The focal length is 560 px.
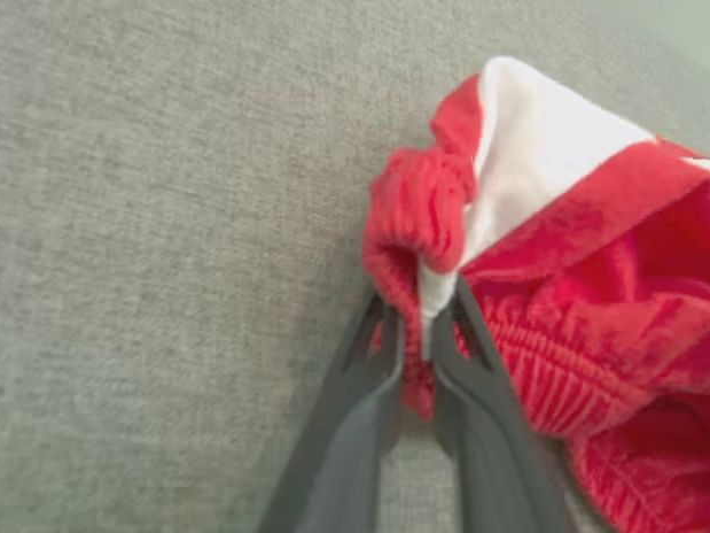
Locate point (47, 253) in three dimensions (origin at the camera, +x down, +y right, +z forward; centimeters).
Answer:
(-0.2, -5.1, 9.7)

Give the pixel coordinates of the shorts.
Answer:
[695,355]

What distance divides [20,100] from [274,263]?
0.181 feet

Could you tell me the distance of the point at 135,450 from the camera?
92mm

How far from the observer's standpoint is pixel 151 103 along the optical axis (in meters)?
0.119

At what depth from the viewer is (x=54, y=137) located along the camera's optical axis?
106 mm

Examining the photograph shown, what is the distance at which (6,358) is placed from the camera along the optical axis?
0.088m

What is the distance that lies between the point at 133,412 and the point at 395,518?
0.052 m

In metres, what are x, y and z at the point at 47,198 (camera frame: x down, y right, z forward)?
(-0.012, -0.053, 0.101)

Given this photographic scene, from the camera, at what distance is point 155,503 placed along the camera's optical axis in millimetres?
91

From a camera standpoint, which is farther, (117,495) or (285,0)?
(285,0)

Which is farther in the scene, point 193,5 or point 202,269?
point 193,5

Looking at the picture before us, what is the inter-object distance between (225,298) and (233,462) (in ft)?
0.098

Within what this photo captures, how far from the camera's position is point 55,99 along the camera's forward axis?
0.359ft

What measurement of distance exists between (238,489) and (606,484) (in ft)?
0.294

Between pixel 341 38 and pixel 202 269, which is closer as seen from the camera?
pixel 202 269

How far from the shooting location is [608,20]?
310 mm

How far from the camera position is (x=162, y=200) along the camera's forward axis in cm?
11.1
